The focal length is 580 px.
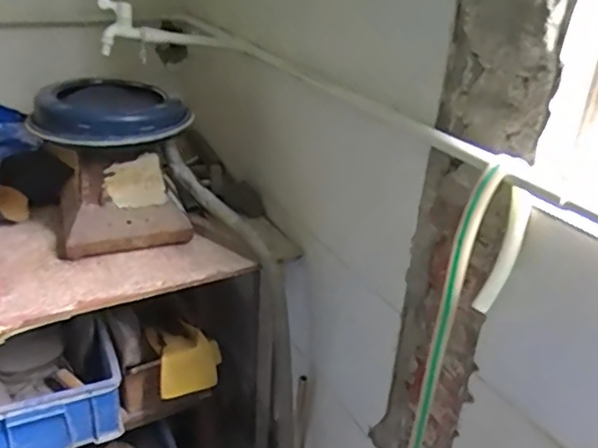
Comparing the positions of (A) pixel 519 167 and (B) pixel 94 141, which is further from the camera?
(B) pixel 94 141

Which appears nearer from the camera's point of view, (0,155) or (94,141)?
(94,141)

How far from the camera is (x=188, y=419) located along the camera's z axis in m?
1.654

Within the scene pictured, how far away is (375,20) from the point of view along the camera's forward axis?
1552 mm

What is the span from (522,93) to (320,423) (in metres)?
0.870

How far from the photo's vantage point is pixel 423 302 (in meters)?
0.892

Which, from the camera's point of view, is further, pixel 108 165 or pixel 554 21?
pixel 108 165

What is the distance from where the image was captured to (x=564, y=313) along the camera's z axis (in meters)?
0.697

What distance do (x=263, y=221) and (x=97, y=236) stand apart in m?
0.372

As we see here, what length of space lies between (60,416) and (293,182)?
27.44 inches

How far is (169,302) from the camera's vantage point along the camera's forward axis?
1519 millimetres

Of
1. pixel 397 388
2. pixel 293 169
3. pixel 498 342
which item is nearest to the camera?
pixel 498 342

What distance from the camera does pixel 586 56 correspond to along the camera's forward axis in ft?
2.010

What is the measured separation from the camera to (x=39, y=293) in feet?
3.242

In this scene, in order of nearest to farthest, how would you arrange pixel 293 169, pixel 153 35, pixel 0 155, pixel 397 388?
pixel 397 388
pixel 153 35
pixel 293 169
pixel 0 155

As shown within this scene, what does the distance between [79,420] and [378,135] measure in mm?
875

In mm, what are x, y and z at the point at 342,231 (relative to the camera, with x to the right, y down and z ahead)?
(84, 14, 1134)

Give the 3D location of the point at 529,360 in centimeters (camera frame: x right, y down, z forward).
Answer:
(29.4, 17.4, 73.7)

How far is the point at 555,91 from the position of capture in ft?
2.032

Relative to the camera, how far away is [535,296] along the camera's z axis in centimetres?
71.9

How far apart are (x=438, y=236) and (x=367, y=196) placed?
269 mm

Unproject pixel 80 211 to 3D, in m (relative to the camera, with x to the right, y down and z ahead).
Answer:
(-0.409, -0.023, 1.085)

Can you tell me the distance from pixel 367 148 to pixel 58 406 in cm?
82.8
